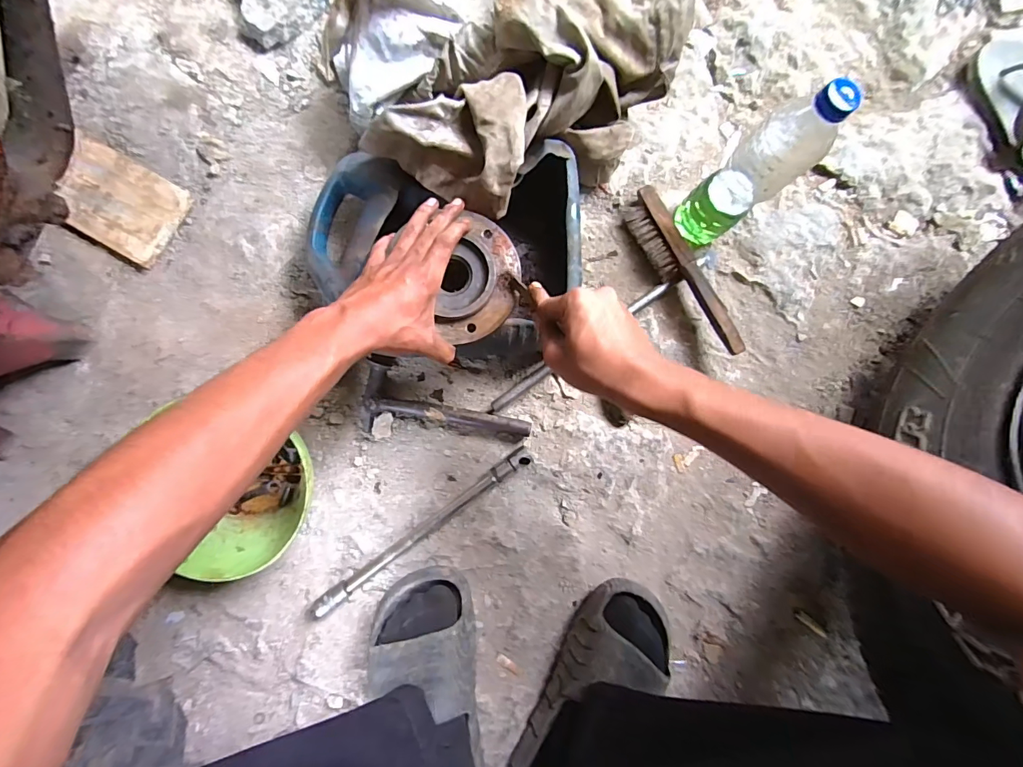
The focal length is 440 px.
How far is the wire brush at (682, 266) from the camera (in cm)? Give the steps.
Opposite edges: (635, 201), (739, 354)
Actual size parallel to the image plane ≈ 23.4 cm
Size in pixels = √((739 − 635)² + (354 − 201)²) = 185 px
Depth = focal length × actual size ÷ size in pixels = 440 × 23.4 ÷ 185 = 55.7 cm
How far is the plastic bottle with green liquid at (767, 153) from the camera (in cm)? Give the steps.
Opposite edges: (677, 230), (861, 89)
Actual size parallel to the image plane ≈ 25.0 cm
Size in pixels = √((861 − 677)² + (230 − 89)²) = 232 px
Depth = focal length × actual size ÷ size in pixels = 440 × 25.0 ÷ 232 = 47.4 cm
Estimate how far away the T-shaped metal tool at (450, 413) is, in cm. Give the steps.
Opposite edges: (369, 367), (530, 436)
Actual size parallel to the image plane ≈ 21.4 cm
Size in pixels = √((530 − 369)² + (436 − 367)²) = 175 px
Depth = focal length × actual size ÷ size in pixels = 440 × 21.4 ÷ 175 = 53.8 cm
